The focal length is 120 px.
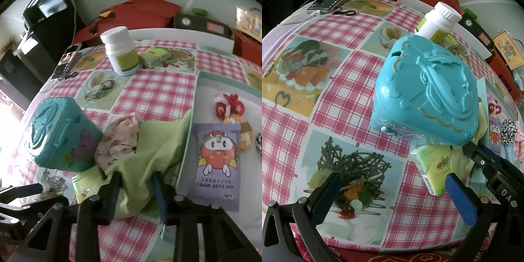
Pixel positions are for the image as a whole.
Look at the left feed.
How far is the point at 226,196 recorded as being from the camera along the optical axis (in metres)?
0.079

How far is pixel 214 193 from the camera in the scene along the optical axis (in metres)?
0.087

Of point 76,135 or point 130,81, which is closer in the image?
point 76,135

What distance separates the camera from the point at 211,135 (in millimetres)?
116

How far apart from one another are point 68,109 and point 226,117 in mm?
182

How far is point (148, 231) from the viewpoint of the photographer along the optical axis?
0.106m

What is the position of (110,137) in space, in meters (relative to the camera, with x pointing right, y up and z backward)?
(-0.027, -0.008, -0.157)

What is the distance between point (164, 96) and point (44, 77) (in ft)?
2.798

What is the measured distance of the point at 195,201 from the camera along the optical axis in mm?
96

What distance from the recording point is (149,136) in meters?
0.152

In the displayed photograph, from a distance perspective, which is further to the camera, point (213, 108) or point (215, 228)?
point (213, 108)

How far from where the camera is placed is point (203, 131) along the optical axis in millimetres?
125

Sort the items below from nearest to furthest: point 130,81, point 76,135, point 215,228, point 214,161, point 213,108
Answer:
point 215,228
point 214,161
point 76,135
point 213,108
point 130,81

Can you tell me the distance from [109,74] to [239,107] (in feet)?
0.861

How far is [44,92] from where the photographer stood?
33.4cm

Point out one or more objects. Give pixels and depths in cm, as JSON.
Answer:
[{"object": "white pill bottle", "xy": [121, 51], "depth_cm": 19.0}, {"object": "pink patterned cloth", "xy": [118, 138], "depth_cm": 14.4}, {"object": "teal plastic box", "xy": [61, 132], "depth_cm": 10.2}, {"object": "checked table", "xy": [153, 94], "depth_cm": 19.7}, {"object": "purple baby wipes pack", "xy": [218, 160], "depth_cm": 9.8}, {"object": "white mat", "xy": [224, 90], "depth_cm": 15.9}]

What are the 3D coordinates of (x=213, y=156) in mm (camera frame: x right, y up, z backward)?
(83, -24, -102)

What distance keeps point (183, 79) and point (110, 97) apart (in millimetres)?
138
